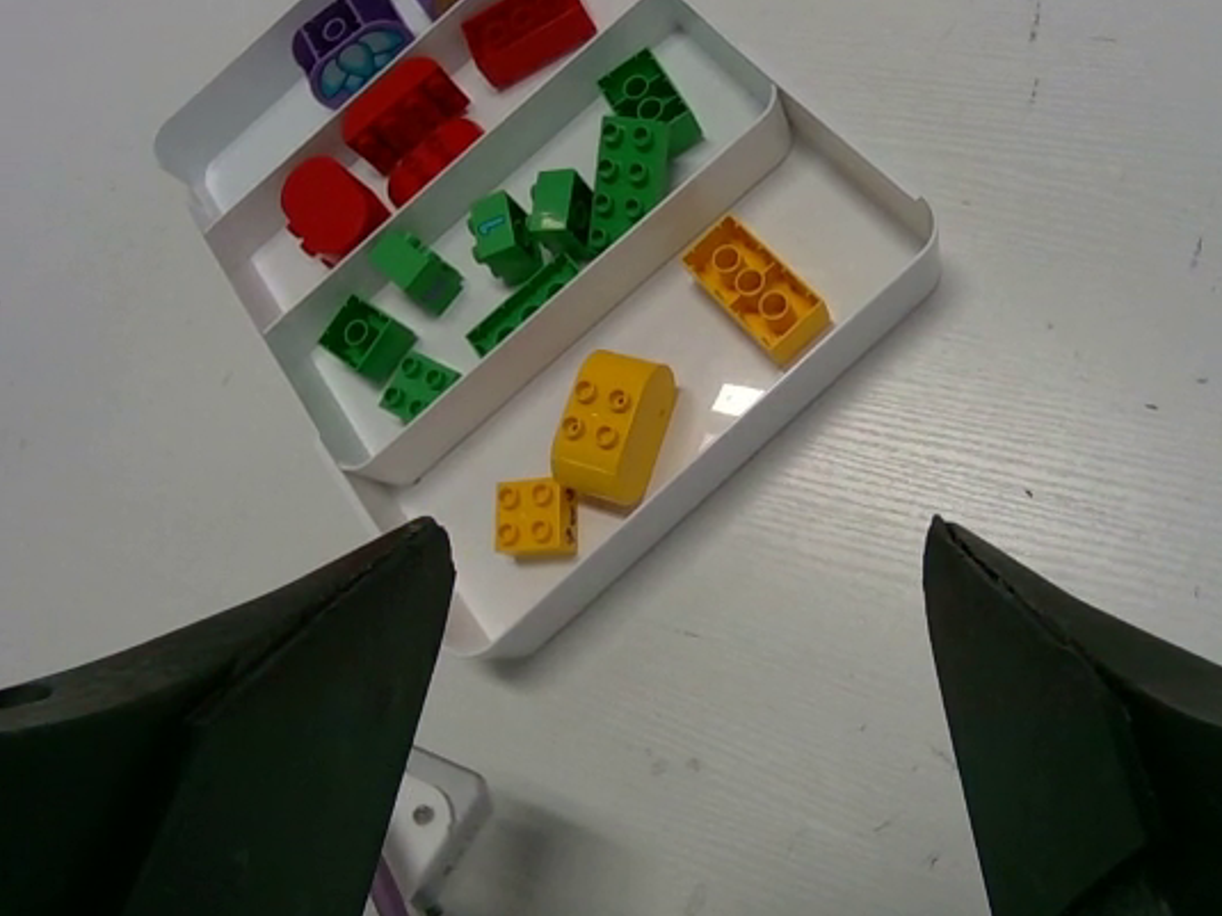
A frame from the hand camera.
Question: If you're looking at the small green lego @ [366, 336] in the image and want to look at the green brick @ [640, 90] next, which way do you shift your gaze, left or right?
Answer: Right.

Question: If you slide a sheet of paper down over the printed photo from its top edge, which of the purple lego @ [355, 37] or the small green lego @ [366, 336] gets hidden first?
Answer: The purple lego.

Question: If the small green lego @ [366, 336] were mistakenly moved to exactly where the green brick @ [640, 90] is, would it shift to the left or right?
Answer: Right.

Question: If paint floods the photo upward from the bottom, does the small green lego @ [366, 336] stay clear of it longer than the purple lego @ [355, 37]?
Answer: No.

